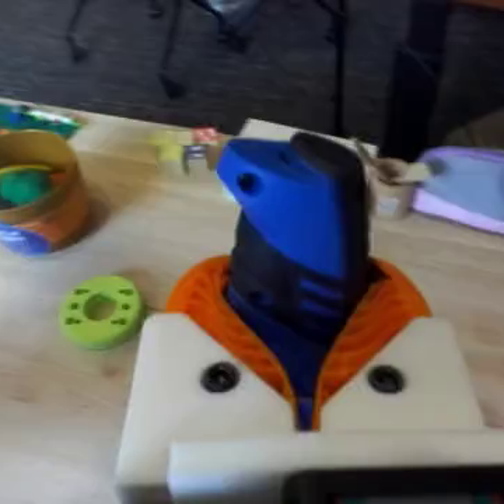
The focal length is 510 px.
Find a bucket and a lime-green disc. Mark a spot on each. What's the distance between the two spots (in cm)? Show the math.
Bucket: at (35, 228), depth ≈ 60.6 cm
Lime-green disc: at (101, 308), depth ≈ 60.4 cm
Offset across the image ≈ 12.3 cm
Depth offset = 60.6 − 60.4 = 0.2 cm
Total distance = √(offset across the image² + depth offset²) = √(12.3² + 0.2²) = 12.3 cm
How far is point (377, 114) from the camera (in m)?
2.324
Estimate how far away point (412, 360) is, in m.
0.131
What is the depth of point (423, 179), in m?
0.644
